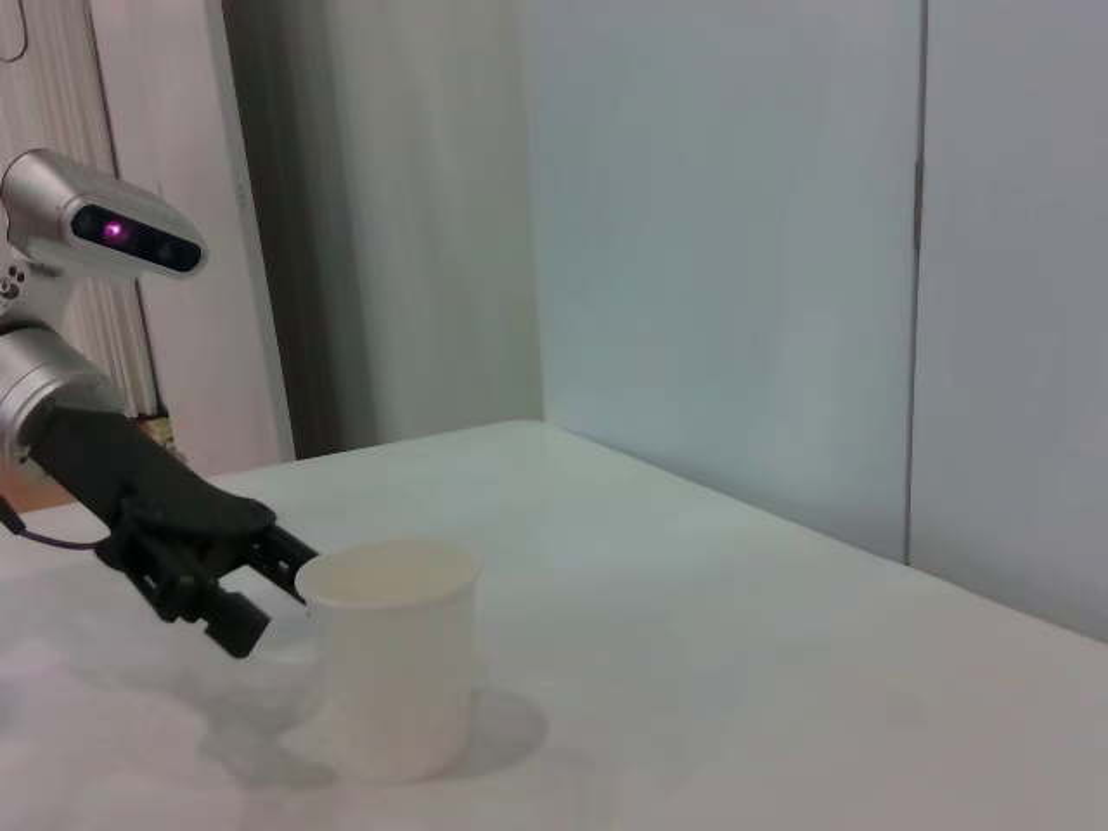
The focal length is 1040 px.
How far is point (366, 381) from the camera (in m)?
1.652
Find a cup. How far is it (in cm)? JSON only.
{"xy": [390, 677], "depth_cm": 41.2}
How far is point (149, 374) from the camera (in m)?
2.816
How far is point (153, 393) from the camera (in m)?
2.825
